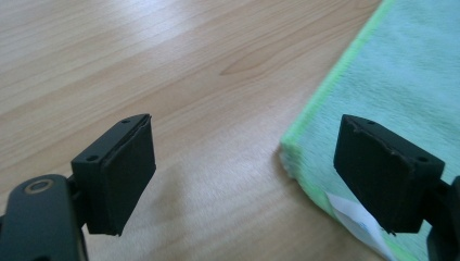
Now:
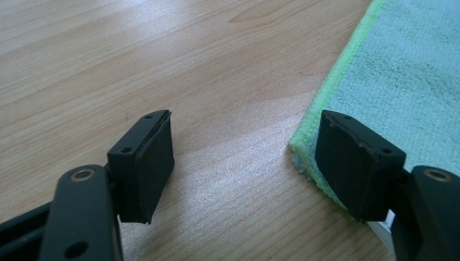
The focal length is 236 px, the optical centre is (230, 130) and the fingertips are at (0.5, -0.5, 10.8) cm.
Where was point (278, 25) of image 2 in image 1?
[267, 77]
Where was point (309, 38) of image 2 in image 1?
[296, 91]
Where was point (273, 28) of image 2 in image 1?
[262, 81]
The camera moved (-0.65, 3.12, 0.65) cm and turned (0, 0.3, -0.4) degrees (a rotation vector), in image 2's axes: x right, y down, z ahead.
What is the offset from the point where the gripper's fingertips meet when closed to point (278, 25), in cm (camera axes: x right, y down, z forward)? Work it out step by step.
In image 1: (267, 77)
Lens distortion: small
Corrected for the turn = (267, 77) rotated by (0, -0.3, 0.4) degrees = (266, 77)
Parallax in y = 77 − 25 = 52 px
Pixels from centre = 77 − 130 = -53 px
Depth = (focal length × move down − pixels from centre × move ahead) / parallax = (236 × 3.12 − (-53) × 0.65) / 52 = (736.32 − (-34.45)) / 52 = 770.77 / 52 = 14.8 cm
Right of the camera = (x − centre x) × depth / focal length = (278 − 230) × 14.8 / 236 = 3.0 cm
Down from the camera = (y − centre y) × depth / focal length = (25 − 130) × 14.8 / 236 = -6.6 cm
From the fingertips = (right, down, depth) − fingertips = (3.0, -6.6, 14.8) − (0.5, -0.5, 10.8) = (2.5, -6.1, 4.0) cm
Is that point where the fingertips would close? no
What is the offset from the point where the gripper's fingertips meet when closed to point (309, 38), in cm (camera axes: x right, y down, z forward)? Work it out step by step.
In image 1: (296, 91)
Lens distortion: small
Corrected for the turn = (296, 91) rotated by (0, -0.3, 0.4) degrees = (295, 92)
Parallax in y = 92 − 38 = 54 px
Pixels from centre = 92 − 130 = -38 px
Depth = (focal length × move down − pixels from centre × move ahead) / parallax = (236 × 3.12 − (-38) × 0.65) / 54 = (736.32 − (-24.7)) / 54 = 761.02 / 54 = 14.1 cm
Right of the camera = (x − centre x) × depth / focal length = (309 − 230) × 14.1 / 236 = 4.7 cm
Down from the camera = (y − centre y) × depth / focal length = (38 − 130) × 14.1 / 236 = -5.5 cm
From the fingertips = (right, down, depth) − fingertips = (4.7, -5.5, 14.1) − (0.5, -0.5, 10.8) = (4.2, -5.0, 3.3) cm
Is that point where the fingertips would close? no
